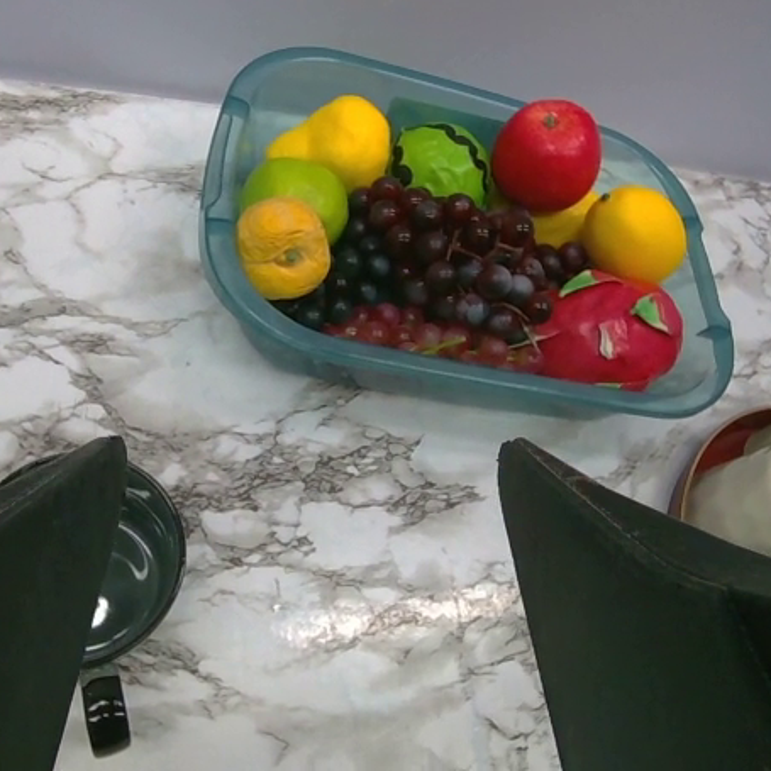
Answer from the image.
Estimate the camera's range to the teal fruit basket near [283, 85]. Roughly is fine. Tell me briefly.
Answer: Roughly 0.47m from the viewpoint.
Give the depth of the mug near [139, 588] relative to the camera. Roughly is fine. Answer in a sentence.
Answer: The depth is 0.35m.
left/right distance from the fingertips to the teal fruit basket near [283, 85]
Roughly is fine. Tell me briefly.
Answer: Something like 0.03m to the left.
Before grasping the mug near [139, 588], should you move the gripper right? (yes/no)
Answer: no
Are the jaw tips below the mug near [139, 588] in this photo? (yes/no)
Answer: No.
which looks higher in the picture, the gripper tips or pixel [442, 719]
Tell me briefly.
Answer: The gripper tips are higher in the picture.
